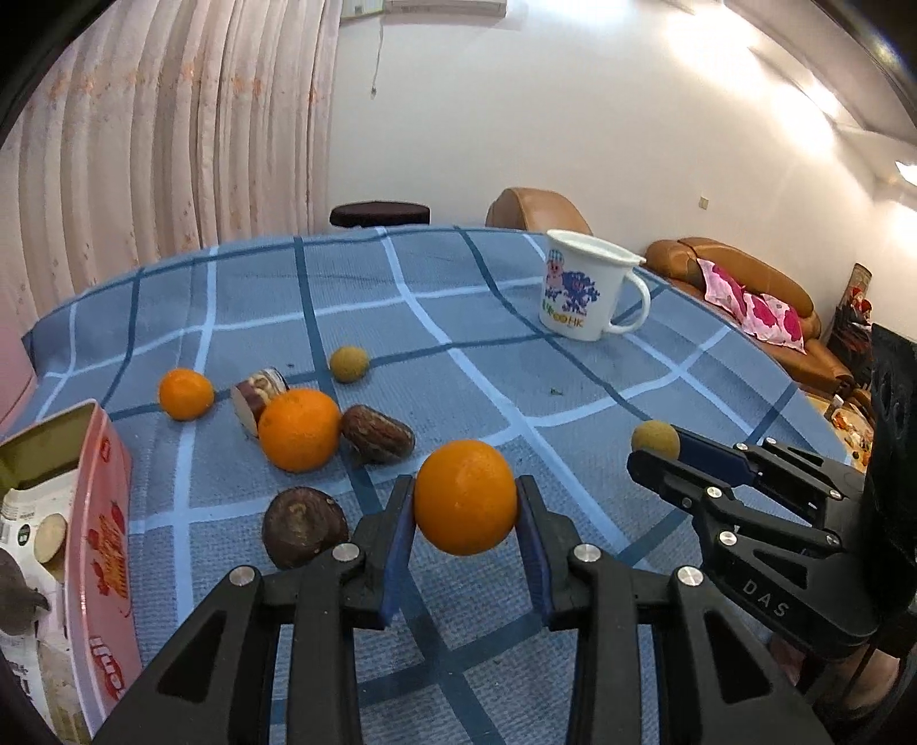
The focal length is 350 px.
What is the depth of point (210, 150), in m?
0.89
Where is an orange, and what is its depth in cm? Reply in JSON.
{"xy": [466, 505], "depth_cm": 10.0}
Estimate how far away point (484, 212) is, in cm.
227.5
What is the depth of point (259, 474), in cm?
17.0
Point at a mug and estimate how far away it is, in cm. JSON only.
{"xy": [587, 270], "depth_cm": 29.6}
